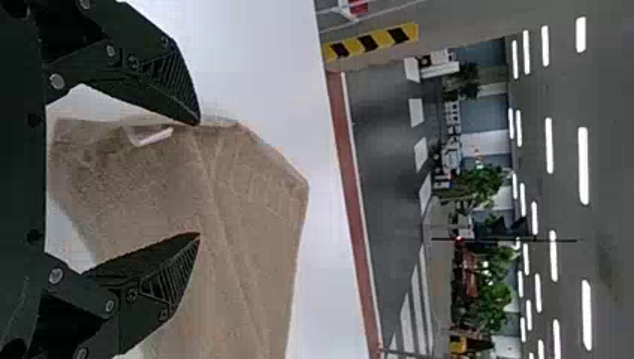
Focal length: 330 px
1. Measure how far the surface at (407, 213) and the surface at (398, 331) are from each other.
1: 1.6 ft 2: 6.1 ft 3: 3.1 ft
2
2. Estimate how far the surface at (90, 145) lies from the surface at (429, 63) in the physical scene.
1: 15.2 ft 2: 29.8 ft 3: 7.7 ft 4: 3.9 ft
2
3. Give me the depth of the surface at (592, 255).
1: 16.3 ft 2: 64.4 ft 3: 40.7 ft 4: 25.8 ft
1
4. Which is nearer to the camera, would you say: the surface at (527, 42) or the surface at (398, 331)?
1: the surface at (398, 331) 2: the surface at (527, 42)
1
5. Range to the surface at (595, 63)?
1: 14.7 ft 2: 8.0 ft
1
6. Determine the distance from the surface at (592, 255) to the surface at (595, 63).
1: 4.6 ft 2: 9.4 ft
2
